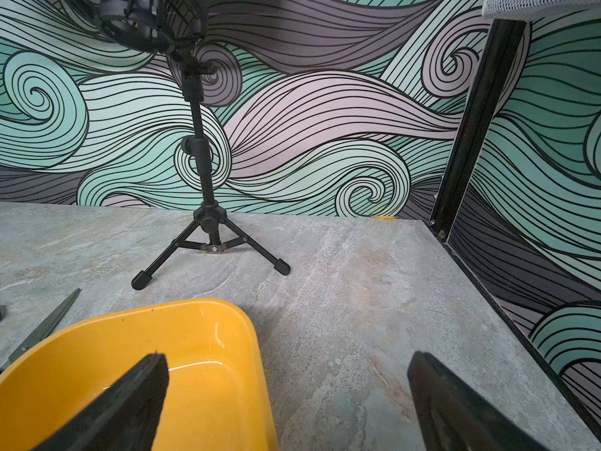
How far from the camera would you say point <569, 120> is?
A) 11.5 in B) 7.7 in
A
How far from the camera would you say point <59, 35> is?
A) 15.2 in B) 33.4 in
A
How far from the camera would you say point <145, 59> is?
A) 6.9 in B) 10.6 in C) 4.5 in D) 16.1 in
D
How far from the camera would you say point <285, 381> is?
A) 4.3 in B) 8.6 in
B
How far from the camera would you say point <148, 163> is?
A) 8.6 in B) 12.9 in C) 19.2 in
C
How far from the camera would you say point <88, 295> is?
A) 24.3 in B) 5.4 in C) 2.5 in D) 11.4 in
D
